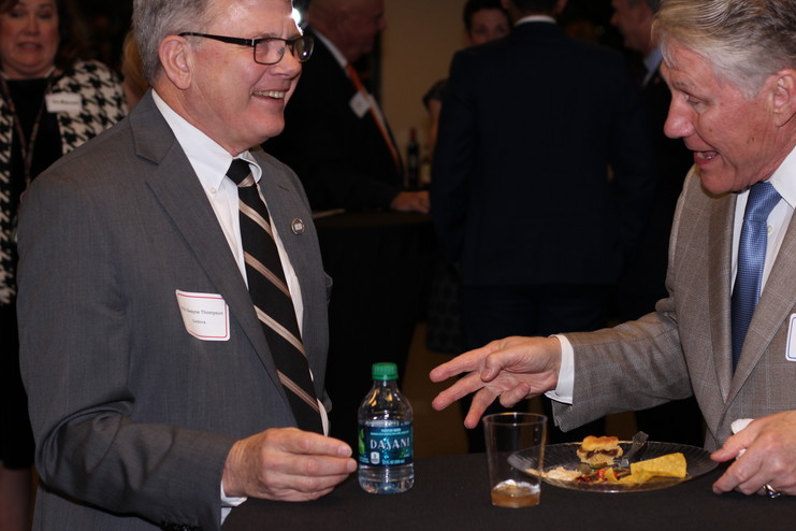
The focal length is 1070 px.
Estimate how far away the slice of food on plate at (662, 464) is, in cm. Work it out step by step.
Opposite edges: (630, 465), (687, 465)
Physical span ≈ 9.6 cm
Apparent span = 687 - 630 = 57 px
Depth = focal length * physical span / apparent span = 1070 * 9.6 / 57 = 180.2 cm
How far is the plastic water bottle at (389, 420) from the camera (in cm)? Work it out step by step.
Opposite edges: (382, 362), (386, 494)
Physical span ≈ 21.4 cm
Apparent span = sqrt((386 - 382)^2 + (494 - 362)^2) = 132 px
Depth = focal length * physical span / apparent span = 1070 * 21.4 / 132 = 173.5 cm
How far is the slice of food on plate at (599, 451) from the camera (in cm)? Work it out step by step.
Opposite edges: (576, 451), (623, 452)
Physical span ≈ 8.2 cm
Apparent span = sqrt((623 - 576)^2 + (452 - 451)^2) = 47 px
Depth = focal length * physical span / apparent span = 1070 * 8.2 / 47 = 186.7 cm
